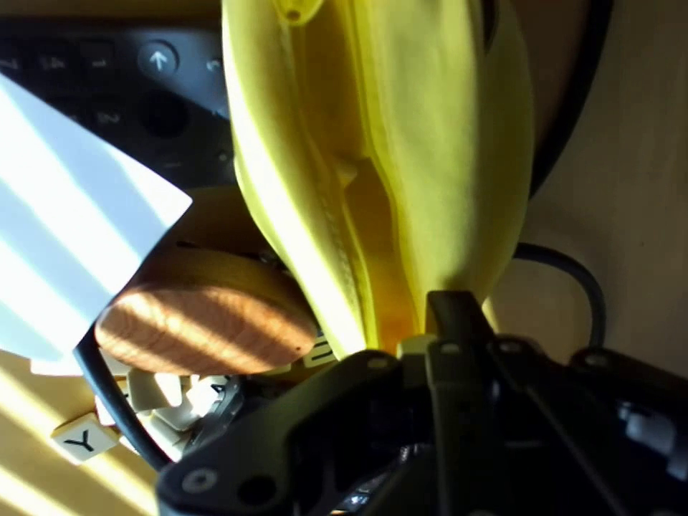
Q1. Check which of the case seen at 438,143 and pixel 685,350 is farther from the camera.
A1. pixel 685,350

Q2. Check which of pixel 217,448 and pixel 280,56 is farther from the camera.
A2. pixel 280,56

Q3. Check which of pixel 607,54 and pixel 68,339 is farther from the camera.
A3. pixel 607,54

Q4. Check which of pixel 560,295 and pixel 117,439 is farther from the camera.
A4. pixel 560,295

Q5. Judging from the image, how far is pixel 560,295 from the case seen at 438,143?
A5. roughly 161 millimetres

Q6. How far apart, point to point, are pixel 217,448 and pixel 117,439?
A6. roughly 147 millimetres

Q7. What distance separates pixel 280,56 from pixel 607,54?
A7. roughly 147 millimetres

